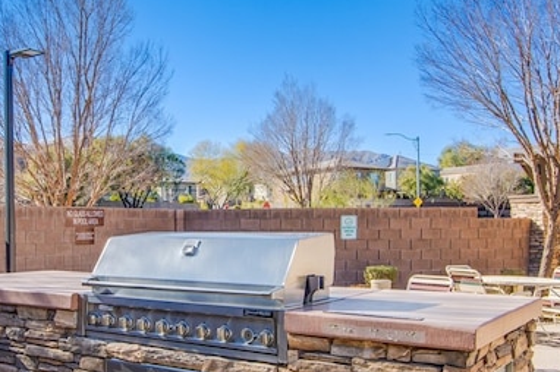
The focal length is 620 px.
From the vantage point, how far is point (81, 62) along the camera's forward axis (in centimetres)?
1157

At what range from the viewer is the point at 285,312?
2.61 m

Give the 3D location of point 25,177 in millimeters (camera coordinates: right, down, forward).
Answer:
(-5128, -178, 12135)

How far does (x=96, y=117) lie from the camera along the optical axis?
11864mm

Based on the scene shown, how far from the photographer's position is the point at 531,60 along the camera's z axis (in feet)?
30.2

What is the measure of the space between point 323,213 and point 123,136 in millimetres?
4744

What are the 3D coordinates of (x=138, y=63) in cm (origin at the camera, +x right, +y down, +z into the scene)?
(-283, -245, 1242)

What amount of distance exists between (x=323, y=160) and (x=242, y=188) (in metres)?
8.28

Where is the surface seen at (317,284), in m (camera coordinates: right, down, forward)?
(0.17, 0.46, 2.89)

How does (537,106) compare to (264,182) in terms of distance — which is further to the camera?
(264,182)

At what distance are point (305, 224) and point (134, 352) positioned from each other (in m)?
7.22

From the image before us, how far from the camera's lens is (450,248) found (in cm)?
1040

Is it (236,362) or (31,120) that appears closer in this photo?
(236,362)

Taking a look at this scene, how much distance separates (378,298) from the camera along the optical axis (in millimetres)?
3202

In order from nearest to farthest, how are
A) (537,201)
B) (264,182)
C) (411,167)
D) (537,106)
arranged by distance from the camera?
(537,106)
(537,201)
(264,182)
(411,167)

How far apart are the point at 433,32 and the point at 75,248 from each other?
6273 millimetres

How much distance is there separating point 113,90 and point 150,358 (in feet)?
32.5

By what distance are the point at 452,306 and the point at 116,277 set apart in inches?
64.3

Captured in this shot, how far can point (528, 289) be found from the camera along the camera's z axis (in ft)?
27.2

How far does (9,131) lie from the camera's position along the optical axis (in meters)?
6.27

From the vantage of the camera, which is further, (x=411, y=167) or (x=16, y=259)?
(x=411, y=167)

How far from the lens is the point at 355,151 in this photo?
22560 millimetres

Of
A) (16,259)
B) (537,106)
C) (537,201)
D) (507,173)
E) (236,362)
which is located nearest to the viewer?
(236,362)
